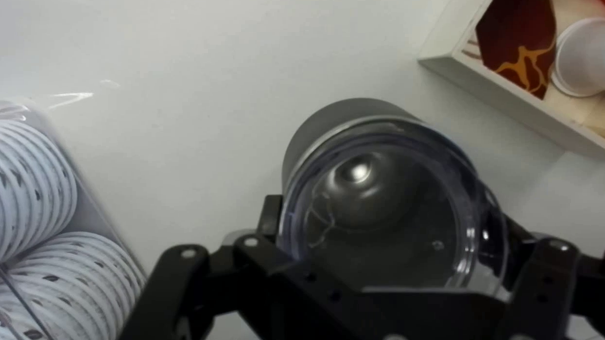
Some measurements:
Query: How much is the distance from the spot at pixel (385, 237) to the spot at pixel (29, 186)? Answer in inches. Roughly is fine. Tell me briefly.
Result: The distance is about 9 inches.
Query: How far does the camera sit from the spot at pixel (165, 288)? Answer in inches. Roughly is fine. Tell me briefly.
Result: Close to 4 inches.
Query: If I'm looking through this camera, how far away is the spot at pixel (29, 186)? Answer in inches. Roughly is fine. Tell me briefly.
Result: 9 inches, roughly.
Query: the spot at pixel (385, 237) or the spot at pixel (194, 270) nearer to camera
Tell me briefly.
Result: That would be the spot at pixel (194, 270).
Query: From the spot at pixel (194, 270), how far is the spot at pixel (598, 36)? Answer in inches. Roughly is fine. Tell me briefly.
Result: I get 10 inches.
